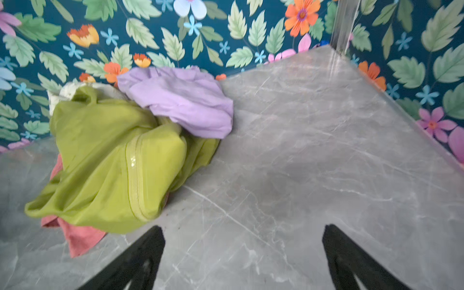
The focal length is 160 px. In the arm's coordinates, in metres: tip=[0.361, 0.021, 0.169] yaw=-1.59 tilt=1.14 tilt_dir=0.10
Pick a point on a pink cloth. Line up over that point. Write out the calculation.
Pink cloth: pixel (83, 238)
Where the gripper would land: (270, 255)
Gap right in the image ≈ -0.313 m
Gap up in the image ≈ 0.030 m
Image right, in the arm's axes = (cos(yaw), sin(yaw)) = (cos(-1.59), sin(-1.59)) = (-0.019, -1.000)
Image up, in the arm's axes = (-sin(yaw), cos(yaw)) = (1.000, -0.019)
Move = gap right × image right + gap up × image up = -0.313 × (-0.019, -1.000) + 0.030 × (1.000, -0.019) = (0.036, 0.312) m
New position = tip + move = (0.361, 0.021) + (0.036, 0.312) = (0.397, 0.333) m
Distance to move = √(0.036² + 0.312²) = 0.314 m
Lined up before moving (within 0.02 m)? 0.314 ≥ 0.02, so no
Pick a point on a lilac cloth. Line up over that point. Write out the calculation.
Lilac cloth: pixel (181, 94)
Where the gripper would land: (270, 255)
Gap right in the image ≈ -0.116 m
Gap up in the image ≈ 0.214 m
Image right, in the arm's axes = (cos(yaw), sin(yaw)) = (cos(-1.59), sin(-1.59)) = (-0.019, -1.000)
Image up, in the arm's axes = (-sin(yaw), cos(yaw)) = (1.000, -0.019)
Move = gap right × image right + gap up × image up = -0.116 × (-0.019, -1.000) + 0.214 × (1.000, -0.019) = (0.216, 0.112) m
New position = tip + move = (0.361, 0.021) + (0.216, 0.112) = (0.577, 0.133) m
Distance to move = √(0.216² + 0.112²) = 0.243 m
Lined up before moving (within 0.02 m)? 0.243 ≥ 0.02, so no
